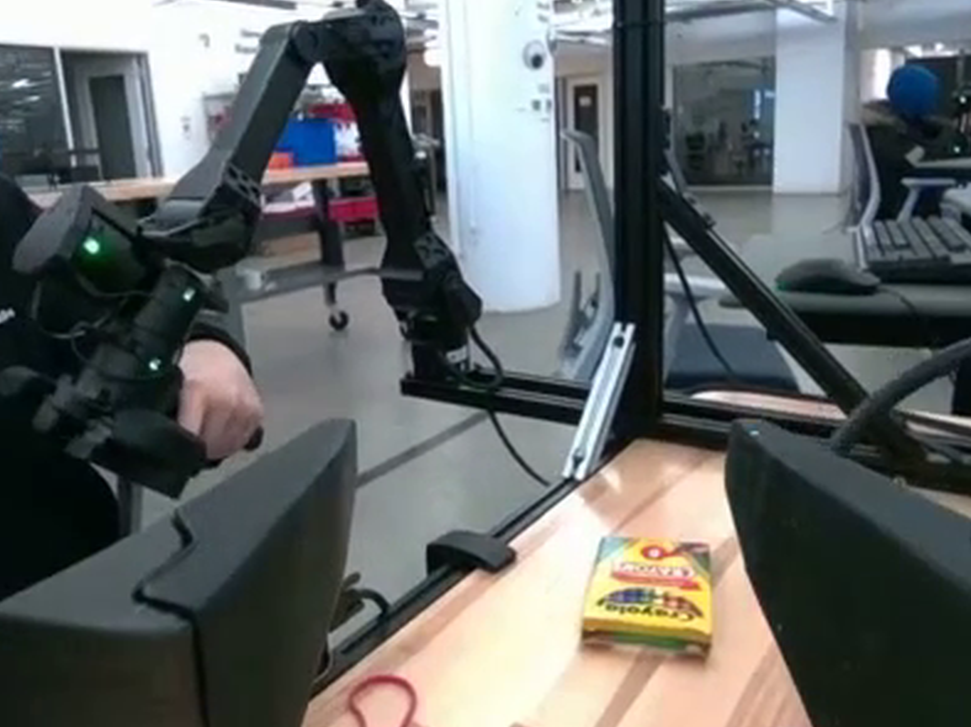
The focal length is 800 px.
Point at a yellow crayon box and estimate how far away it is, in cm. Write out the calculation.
Position in the image: (649, 590)
Endpoints: (587, 587), (710, 599)
Size in the image = √((710 - 587)² + (599 - 587)²) = 124 px
Actual size ≈ 7.1 cm
Distance = focal length × actual size / size in the image = 800 × 7.1 / 124 = 45.8 cm
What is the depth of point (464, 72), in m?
4.292
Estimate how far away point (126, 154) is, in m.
5.193
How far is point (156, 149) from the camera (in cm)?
530.2
